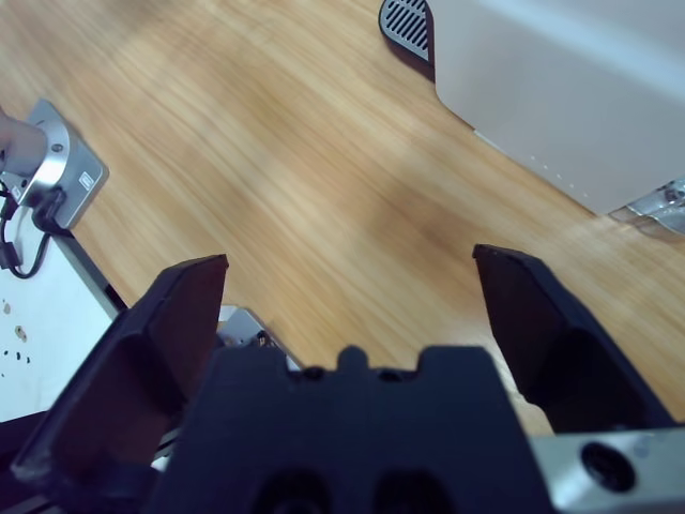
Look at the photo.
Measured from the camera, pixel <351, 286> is 304 mm away.
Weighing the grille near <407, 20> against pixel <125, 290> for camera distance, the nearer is the grille near <407, 20>.
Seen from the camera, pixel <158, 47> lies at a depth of 388 mm.
